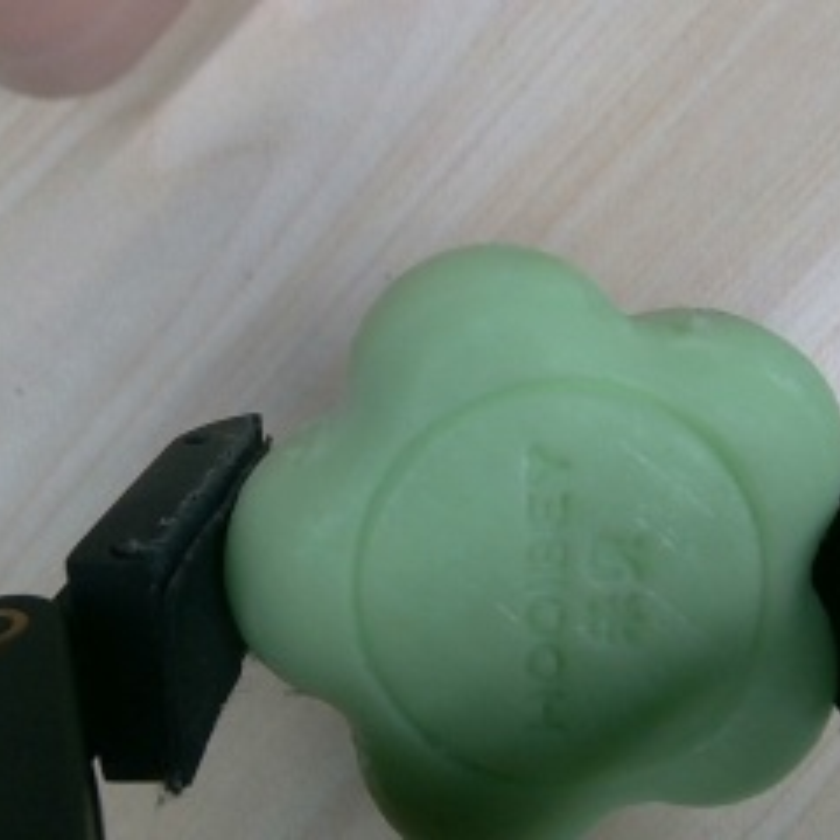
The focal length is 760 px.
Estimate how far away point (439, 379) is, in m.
0.069
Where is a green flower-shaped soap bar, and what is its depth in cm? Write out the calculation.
Position in the image: (523, 540)
Edge pixels: (233, 527), (810, 562)
Size in pixels = sqrt((810 - 233)**2 + (562 - 527)**2) = 578 px
Physical size ~ 5.8 cm
Distance from the camera = focal length * physical size / size in pixels = 760 * 5.8 / 578 = 7.6 cm
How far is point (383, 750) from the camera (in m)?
0.077
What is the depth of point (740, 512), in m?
0.072
